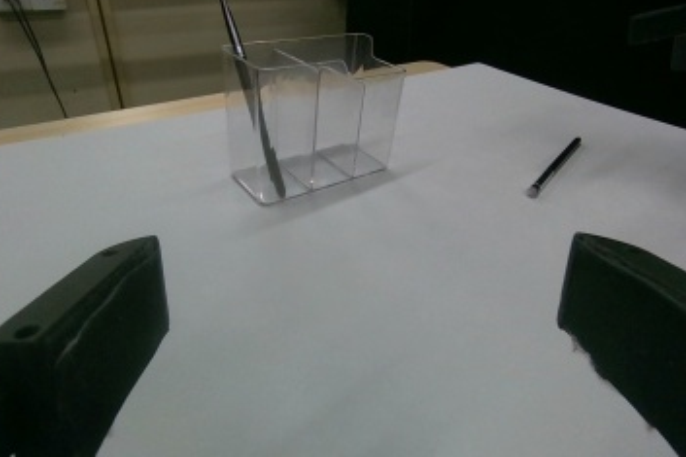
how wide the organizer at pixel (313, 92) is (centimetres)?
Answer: The true width of the organizer at pixel (313, 92) is 13.1 cm.
